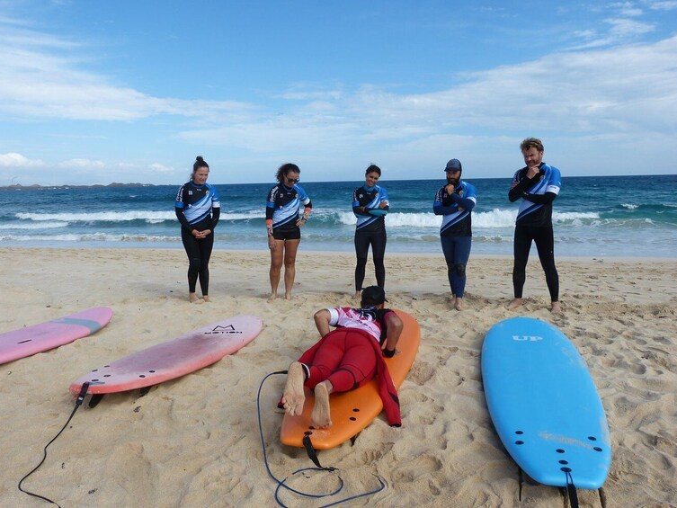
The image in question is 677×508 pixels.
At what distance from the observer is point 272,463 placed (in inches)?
107

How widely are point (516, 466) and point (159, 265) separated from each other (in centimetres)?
824

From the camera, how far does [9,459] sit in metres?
2.74

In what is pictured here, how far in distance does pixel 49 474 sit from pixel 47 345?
2109 mm

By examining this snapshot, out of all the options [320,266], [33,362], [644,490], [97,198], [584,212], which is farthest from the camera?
[97,198]

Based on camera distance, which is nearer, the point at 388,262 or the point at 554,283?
the point at 554,283

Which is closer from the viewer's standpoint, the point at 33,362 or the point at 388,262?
the point at 33,362

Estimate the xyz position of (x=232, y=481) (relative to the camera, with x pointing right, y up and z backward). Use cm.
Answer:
(-55, -117, -257)

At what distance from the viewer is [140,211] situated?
25.3m

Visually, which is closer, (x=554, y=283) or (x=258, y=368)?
(x=258, y=368)

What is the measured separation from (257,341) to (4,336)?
234cm

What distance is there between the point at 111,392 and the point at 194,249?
268cm

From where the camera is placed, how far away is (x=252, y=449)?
285 centimetres

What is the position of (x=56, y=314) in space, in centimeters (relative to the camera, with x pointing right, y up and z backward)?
(-317, -68, -559)

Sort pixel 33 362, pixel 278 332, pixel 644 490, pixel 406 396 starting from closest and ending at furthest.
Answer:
pixel 644 490
pixel 406 396
pixel 33 362
pixel 278 332

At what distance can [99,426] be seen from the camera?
3.08 m

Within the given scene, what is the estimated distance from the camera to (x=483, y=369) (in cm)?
377

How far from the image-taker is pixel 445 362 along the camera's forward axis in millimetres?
4038

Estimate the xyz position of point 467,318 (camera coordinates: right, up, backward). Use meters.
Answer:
(1.35, -0.67, -5.22)

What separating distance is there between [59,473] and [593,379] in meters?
3.49

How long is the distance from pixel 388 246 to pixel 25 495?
10.9 m

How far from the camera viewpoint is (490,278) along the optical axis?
305 inches

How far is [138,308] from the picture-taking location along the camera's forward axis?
5.80 metres
